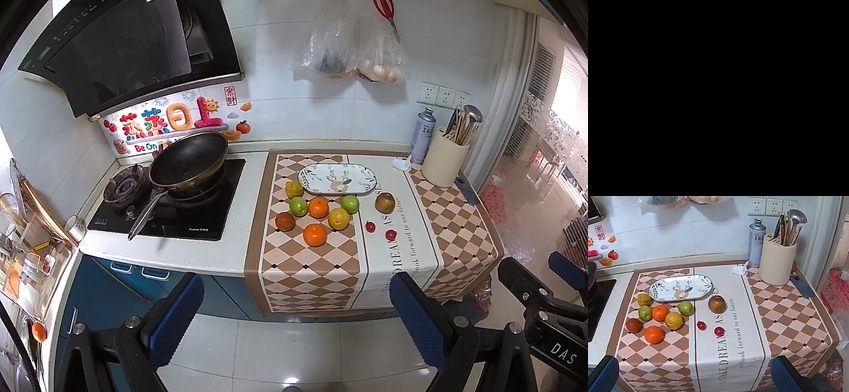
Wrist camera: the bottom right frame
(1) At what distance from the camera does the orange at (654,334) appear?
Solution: around 62.1cm
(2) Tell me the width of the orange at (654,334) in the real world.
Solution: around 7.2cm
